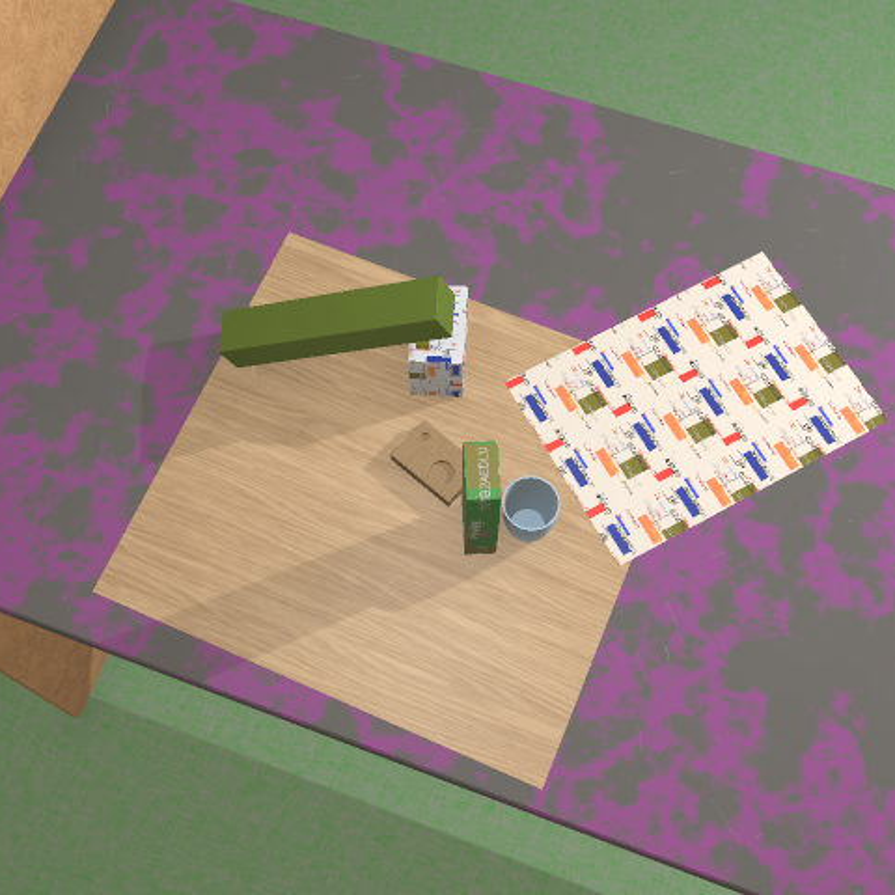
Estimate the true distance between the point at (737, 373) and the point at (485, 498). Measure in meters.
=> 0.339
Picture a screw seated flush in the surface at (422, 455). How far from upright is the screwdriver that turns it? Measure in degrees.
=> 1
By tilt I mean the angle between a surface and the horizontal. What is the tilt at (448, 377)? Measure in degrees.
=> 90
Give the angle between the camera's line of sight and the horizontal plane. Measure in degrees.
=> 68
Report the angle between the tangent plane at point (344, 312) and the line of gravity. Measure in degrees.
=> 67
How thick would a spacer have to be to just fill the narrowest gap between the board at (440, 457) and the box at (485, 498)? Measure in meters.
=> 0.006
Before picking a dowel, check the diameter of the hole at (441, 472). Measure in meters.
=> 0.024
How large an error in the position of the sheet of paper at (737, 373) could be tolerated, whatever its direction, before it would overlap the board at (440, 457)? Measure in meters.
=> 0.064
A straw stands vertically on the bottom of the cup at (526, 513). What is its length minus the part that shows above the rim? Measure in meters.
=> 0.060
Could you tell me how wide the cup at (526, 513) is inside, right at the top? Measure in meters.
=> 0.047
